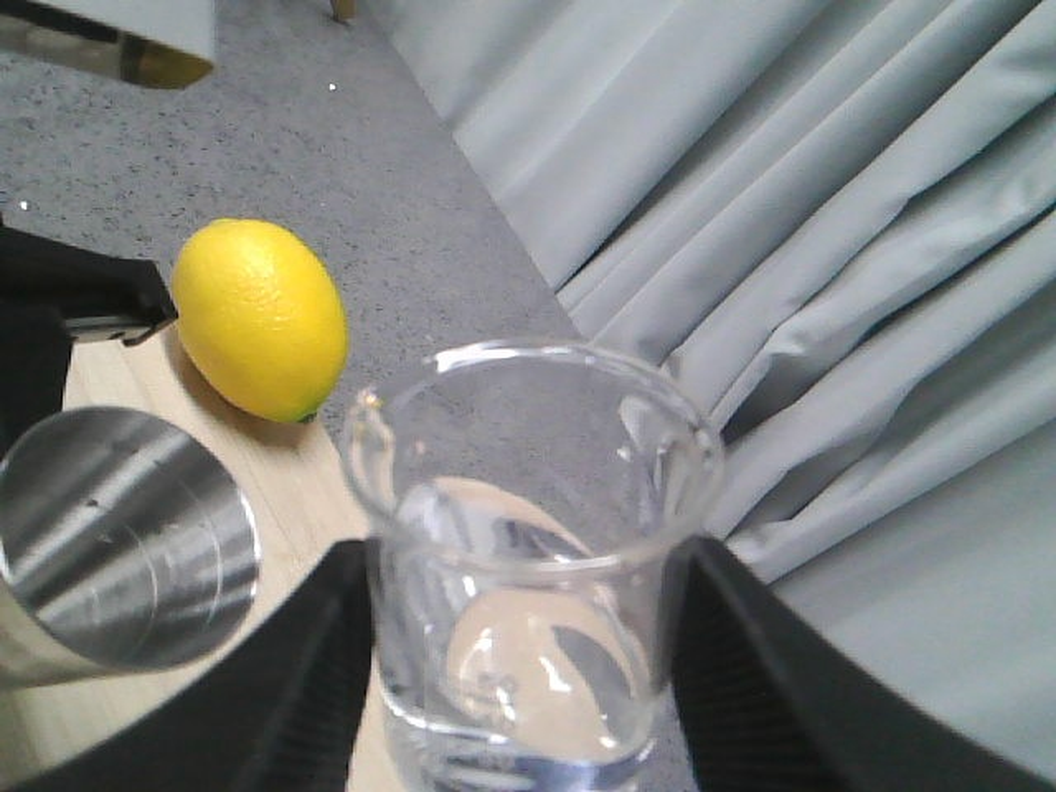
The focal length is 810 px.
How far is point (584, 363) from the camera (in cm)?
11.6
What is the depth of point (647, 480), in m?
0.114
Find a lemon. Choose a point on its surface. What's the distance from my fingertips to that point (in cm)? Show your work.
Where the fingertips would meet: at (538, 597), depth ~ 11.7 cm
Lemon: at (261, 314), depth ~ 31.0 cm
Forward = object depth - fingertip depth = 31.0 - 11.7 = 19.3 cm
Right of the fingertips ~ -10.5 cm
Down from the fingertips ~ -5.6 cm
Straight-line distance = sqrt(forward**2 + right**2 + down**2) = sqrt(19.3**2 + (-10.5)**2 + (-5.6)**2) = 22.7 cm
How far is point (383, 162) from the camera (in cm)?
62.0
